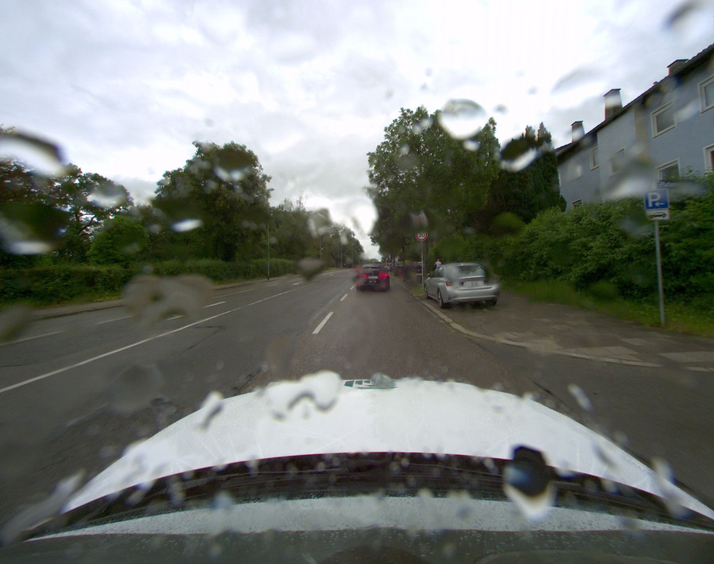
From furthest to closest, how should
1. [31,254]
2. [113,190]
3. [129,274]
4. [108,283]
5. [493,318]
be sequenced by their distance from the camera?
[113,190]
[129,274]
[108,283]
[31,254]
[493,318]

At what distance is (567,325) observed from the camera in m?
6.91

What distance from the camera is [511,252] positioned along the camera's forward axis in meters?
13.6

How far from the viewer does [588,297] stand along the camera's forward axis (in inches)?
357

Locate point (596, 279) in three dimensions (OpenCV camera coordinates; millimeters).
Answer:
(7607, -83, 9844)

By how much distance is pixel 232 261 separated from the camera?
32069 millimetres

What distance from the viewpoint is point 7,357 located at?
5.79 m

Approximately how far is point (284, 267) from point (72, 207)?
28.4m

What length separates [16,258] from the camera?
1392cm

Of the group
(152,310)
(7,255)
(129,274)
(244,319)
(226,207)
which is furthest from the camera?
(226,207)

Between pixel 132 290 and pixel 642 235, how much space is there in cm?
2301

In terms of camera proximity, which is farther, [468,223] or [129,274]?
[468,223]

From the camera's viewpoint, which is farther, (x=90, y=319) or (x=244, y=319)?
(x=90, y=319)

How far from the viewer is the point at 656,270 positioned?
7.14 m

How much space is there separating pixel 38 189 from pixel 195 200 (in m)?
14.7

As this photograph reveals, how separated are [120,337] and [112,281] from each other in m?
13.2

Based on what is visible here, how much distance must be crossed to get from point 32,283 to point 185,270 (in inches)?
391

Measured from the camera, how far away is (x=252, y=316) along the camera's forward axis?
30.2ft

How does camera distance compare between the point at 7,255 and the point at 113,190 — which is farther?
the point at 113,190

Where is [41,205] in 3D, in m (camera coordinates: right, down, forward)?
(-12.15, -2.94, 12.39)

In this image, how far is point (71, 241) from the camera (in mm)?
39707

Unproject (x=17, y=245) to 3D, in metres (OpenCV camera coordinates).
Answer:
(-14.62, -1.61, 14.02)

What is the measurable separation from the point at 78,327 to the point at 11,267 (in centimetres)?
882
